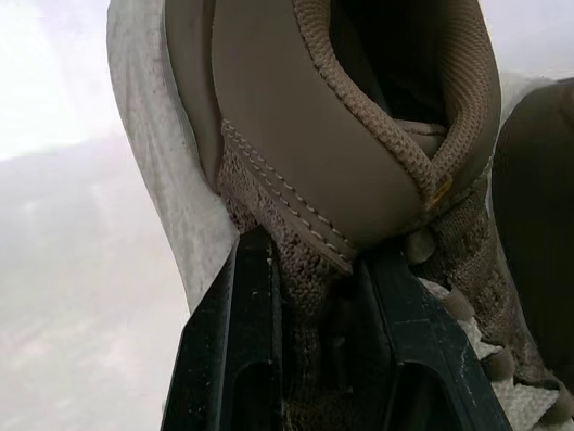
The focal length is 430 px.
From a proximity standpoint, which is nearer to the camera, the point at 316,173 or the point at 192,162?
the point at 316,173

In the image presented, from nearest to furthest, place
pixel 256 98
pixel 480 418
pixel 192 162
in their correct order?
1. pixel 480 418
2. pixel 256 98
3. pixel 192 162

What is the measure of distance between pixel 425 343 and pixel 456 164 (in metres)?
0.03

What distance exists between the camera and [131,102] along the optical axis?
0.13m

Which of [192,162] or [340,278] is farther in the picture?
[192,162]

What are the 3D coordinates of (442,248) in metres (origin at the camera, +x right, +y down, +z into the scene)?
(0.032, 0.007, 0.088)

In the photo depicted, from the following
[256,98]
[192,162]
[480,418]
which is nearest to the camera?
[480,418]

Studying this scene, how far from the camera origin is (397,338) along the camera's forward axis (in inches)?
2.51

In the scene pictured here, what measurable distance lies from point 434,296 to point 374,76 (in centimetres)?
5.7

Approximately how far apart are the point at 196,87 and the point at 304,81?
0.112 feet

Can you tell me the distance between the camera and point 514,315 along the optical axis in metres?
0.10

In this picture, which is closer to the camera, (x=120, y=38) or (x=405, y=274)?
(x=405, y=274)

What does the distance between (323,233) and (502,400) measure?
50 mm

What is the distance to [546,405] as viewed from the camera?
0.09 metres

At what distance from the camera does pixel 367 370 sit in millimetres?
70

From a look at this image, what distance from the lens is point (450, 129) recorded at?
81 millimetres

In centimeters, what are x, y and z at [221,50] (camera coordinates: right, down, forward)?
(-1.3, -3.3, 8.4)

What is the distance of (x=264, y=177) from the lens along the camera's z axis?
0.255 ft

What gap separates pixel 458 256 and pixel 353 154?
0.04 metres

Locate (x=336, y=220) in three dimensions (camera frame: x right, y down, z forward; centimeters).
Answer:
(0.8, 0.1, 7.1)

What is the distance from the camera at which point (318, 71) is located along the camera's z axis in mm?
71

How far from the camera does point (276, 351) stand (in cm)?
6.4
